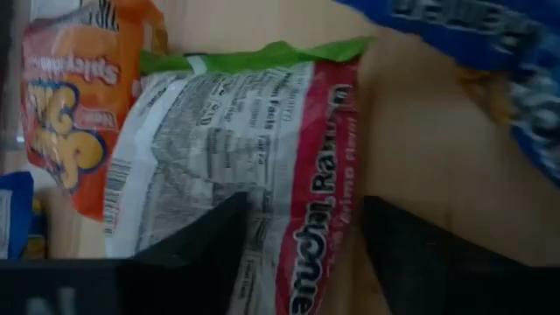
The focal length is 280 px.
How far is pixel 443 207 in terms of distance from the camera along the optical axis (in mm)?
98

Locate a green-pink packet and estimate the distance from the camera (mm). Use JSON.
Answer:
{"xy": [236, 149], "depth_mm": 97}

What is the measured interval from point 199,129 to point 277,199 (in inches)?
1.52

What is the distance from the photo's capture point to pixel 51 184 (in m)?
0.23

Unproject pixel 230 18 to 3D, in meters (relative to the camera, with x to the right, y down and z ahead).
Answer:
(-0.027, -0.075, 0.150)

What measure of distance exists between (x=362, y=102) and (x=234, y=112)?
0.168ft

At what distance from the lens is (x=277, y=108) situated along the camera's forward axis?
9.5 cm

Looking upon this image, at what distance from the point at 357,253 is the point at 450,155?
0.163ft

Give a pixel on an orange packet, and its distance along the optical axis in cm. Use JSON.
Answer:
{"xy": [73, 114], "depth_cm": 13.1}

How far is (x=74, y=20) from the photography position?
0.13m

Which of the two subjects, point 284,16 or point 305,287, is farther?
point 284,16

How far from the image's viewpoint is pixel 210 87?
11.2 cm

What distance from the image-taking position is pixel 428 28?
0.254ft

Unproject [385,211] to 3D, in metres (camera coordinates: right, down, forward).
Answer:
(0.032, 0.016, 0.088)

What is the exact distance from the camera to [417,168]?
0.336 feet

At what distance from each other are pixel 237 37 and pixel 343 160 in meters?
0.09

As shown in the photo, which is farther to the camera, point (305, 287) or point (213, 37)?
point (213, 37)

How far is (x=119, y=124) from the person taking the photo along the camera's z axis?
0.418ft

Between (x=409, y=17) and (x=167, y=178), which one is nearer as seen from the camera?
(x=409, y=17)
